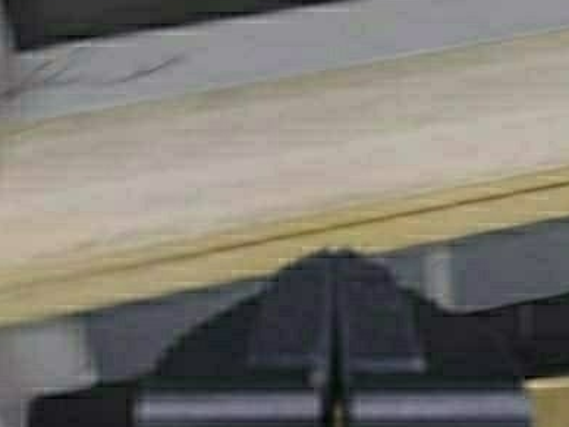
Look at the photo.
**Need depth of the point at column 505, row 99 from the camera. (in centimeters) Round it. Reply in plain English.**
Measured from the camera, the point at column 505, row 99 is 156 cm away.

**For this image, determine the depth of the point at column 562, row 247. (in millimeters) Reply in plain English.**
Seen from the camera, the point at column 562, row 247 lies at a depth of 1854 mm.

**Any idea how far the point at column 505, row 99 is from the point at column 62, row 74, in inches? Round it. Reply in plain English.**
The Euclidean distance from the point at column 505, row 99 to the point at column 62, row 74 measures 32 in.

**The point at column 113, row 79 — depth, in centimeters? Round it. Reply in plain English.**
The point at column 113, row 79 appears at a camera distance of 182 cm.

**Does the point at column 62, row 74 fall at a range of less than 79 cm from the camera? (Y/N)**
N

